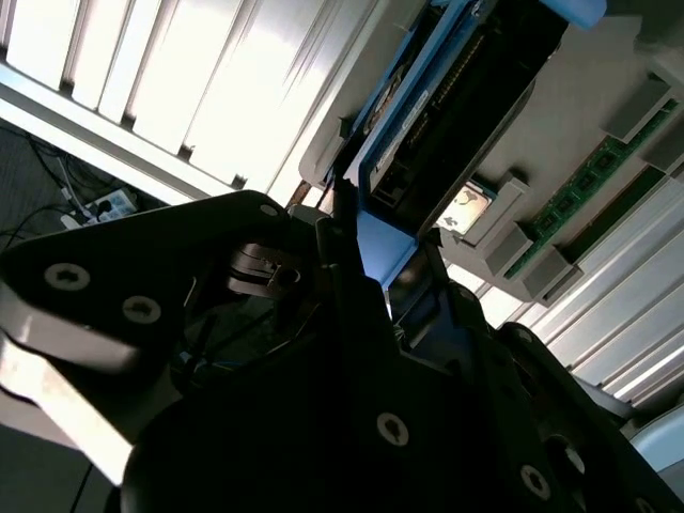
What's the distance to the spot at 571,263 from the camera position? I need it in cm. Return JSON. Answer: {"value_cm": 28.4}
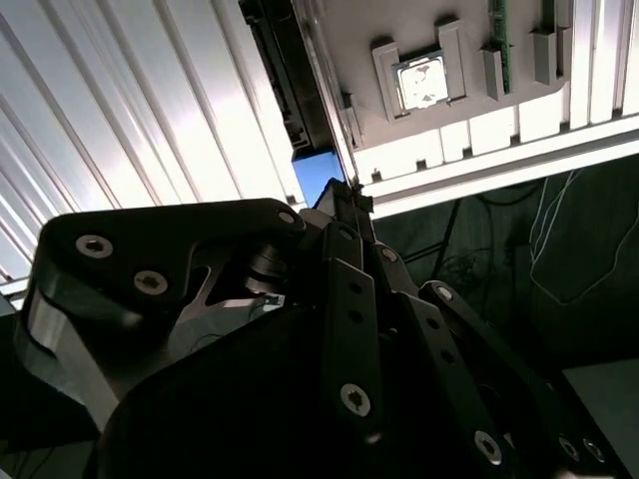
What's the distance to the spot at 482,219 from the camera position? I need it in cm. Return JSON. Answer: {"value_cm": 126.2}
